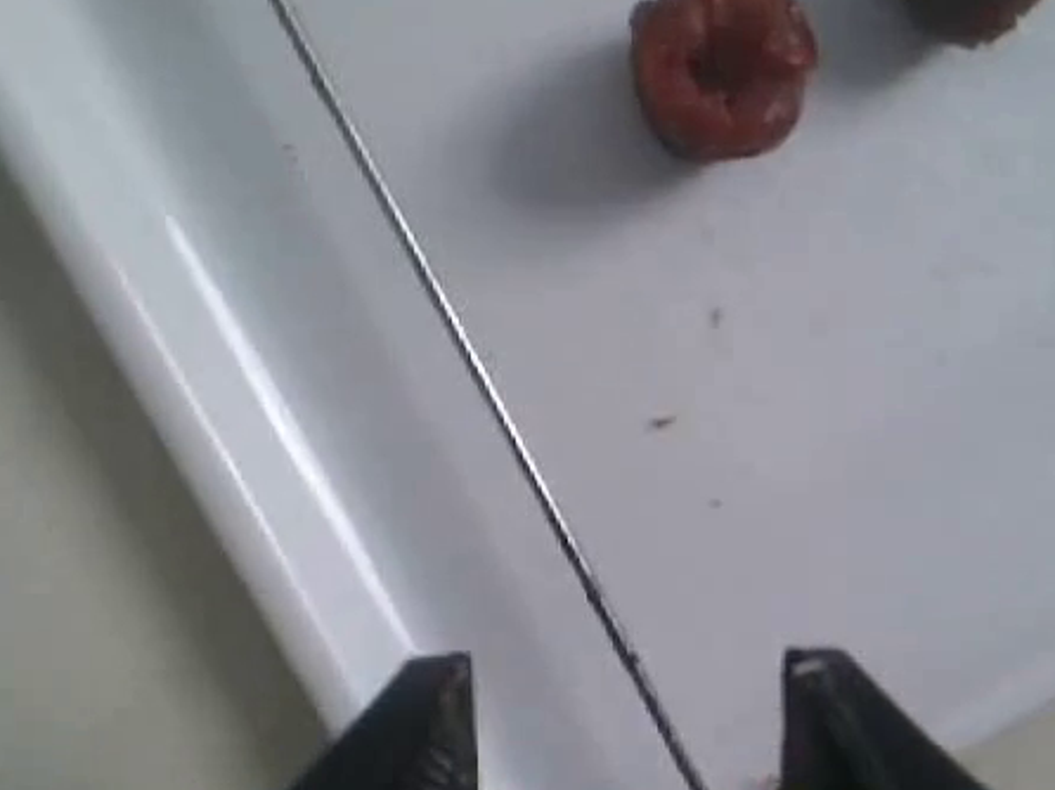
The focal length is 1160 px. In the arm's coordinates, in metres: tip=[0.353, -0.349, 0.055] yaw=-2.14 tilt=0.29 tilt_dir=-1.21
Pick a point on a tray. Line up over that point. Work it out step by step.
Tray: at (963, 386)
Spot straight below the gripper: (555, 577)
Gap right in the image ≈ 0.067 m
Gap up in the image ≈ 0.029 m
Image right, in the arm's axes = (cos(yaw), sin(yaw)) = (cos(-2.14), sin(-2.14)) = (-0.539, -0.842)
Image up, in the arm's axes = (-sin(yaw), cos(yaw)) = (0.842, -0.539)
Move = gap right * image right + gap up * image up = 0.067 * (-0.539, -0.842) + 0.029 * (0.842, -0.539) = (-0.012, -0.072) m
New position = tip + move = (0.353, -0.349) + (-0.012, -0.072) = (0.341, -0.421) m
Length of the move = sqrt((-0.012)^2 + (-0.072)^2) = 0.073 m
Already lined up (within 0.02 m)? 0.073 >= 0.02, so no
